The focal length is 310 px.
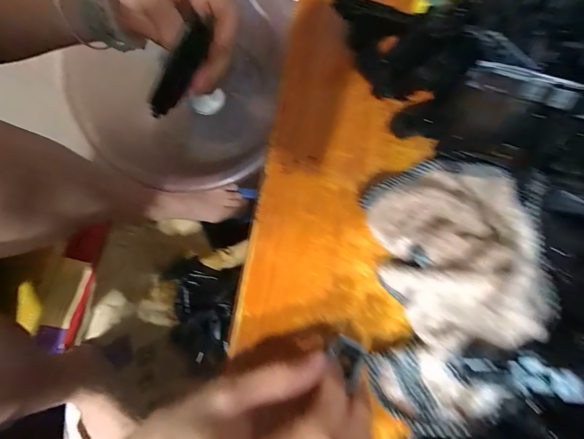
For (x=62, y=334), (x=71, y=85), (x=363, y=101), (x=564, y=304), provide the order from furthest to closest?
1. (x=71, y=85)
2. (x=62, y=334)
3. (x=363, y=101)
4. (x=564, y=304)

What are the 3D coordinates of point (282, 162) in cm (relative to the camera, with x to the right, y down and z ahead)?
(-0.7, -4.2, 23.2)

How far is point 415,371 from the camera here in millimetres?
184

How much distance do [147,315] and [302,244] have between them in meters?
0.436

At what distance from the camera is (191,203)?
48.2 centimetres

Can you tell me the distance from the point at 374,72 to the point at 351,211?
116 mm

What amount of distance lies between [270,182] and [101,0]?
0.650ft

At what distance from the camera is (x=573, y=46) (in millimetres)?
187

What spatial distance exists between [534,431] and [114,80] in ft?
2.306

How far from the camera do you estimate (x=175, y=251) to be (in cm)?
58.9

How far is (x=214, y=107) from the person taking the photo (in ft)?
1.898

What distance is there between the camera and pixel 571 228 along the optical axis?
0.186m

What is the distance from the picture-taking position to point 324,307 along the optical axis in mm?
208

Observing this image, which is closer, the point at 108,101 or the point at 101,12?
the point at 101,12

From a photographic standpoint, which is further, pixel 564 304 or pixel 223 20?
pixel 223 20

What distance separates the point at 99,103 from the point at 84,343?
0.407 metres

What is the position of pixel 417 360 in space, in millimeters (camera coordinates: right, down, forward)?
(74, 83, 183)

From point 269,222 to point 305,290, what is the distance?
5.4 cm

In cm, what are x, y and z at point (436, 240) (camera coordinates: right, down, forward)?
(9.2, 1.3, 19.7)

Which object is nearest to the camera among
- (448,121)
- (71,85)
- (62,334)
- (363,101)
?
(448,121)

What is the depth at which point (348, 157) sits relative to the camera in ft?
0.769

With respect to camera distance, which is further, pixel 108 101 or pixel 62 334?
pixel 108 101

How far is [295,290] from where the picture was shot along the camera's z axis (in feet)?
0.691
